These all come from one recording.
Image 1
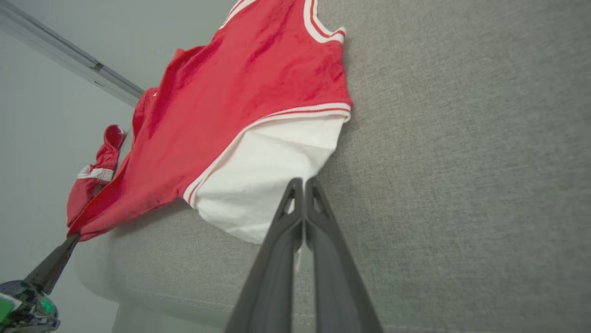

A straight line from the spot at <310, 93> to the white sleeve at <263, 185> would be 9 cm long.
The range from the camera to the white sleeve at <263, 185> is 14 cm.
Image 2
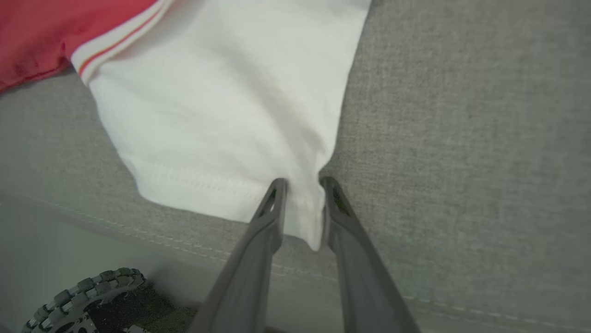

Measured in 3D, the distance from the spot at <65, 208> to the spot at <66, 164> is 3 cm.
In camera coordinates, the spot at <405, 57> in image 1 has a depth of 16 cm.
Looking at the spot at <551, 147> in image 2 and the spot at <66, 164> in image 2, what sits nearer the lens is the spot at <551, 147> in image 2.
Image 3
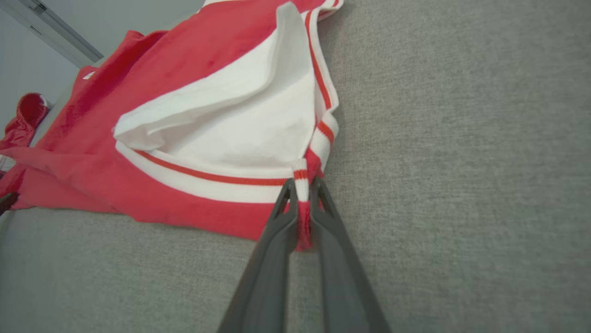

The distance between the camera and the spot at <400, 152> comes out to 11 cm.
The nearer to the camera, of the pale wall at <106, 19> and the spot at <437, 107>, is the spot at <437, 107>.
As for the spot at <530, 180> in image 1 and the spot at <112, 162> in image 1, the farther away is the spot at <112, 162> in image 1.
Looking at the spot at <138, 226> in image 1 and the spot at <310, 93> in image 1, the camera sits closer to the spot at <310, 93> in image 1.
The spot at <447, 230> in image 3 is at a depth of 9 cm.
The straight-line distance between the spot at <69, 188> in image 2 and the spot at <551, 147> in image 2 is 24 cm.
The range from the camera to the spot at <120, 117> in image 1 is 94 cm.
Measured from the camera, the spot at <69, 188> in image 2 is 14 cm away.
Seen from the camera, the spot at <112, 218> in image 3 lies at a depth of 17 cm.
